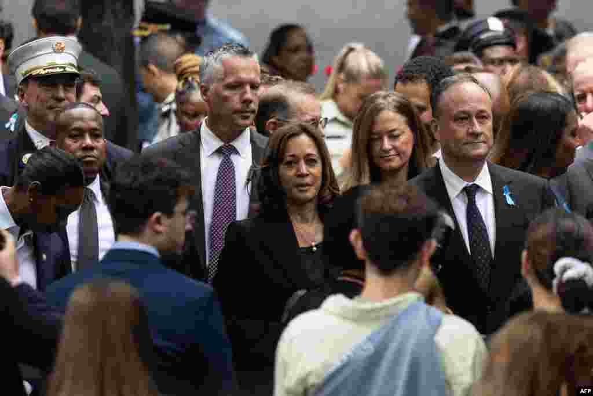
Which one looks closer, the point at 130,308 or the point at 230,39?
the point at 130,308

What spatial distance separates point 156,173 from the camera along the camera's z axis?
10711mm

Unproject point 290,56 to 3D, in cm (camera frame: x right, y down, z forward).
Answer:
(-4, -115, 2366)

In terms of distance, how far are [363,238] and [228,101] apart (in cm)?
516

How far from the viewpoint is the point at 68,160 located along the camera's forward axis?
1327cm

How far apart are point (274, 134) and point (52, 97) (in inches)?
89.5

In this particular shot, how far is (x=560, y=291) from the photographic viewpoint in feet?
33.3

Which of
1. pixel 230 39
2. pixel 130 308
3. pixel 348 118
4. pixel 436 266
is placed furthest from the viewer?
pixel 230 39

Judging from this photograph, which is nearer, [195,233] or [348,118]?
[195,233]

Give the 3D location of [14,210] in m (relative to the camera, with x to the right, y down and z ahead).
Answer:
(-1.31, 0.06, 13.40)

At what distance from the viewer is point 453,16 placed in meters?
25.2

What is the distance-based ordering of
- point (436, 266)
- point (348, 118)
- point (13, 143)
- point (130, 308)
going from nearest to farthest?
point (130, 308), point (436, 266), point (13, 143), point (348, 118)

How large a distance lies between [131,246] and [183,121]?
8216mm

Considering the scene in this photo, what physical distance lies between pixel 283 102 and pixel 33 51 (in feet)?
4.68

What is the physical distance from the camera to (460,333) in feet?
31.9

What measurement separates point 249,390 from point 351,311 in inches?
131

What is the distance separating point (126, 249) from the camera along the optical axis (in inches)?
413

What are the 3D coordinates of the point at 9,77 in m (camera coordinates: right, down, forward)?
(-1.82, -0.76, 18.36)

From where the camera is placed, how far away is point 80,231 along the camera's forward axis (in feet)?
47.0

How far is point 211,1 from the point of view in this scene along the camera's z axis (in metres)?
27.3

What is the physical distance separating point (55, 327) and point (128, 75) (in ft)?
37.5

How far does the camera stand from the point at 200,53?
2317 cm

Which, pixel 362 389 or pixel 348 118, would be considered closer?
pixel 362 389
